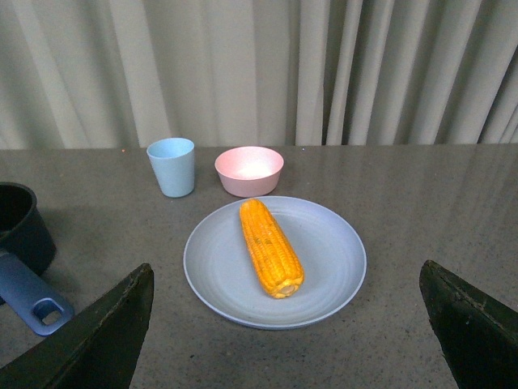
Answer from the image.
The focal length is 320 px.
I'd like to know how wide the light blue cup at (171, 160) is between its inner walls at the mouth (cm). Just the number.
7.0
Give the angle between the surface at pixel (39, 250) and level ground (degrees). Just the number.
89
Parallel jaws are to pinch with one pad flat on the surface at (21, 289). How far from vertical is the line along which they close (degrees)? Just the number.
2
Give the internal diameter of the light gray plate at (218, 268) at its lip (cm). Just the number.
20.8
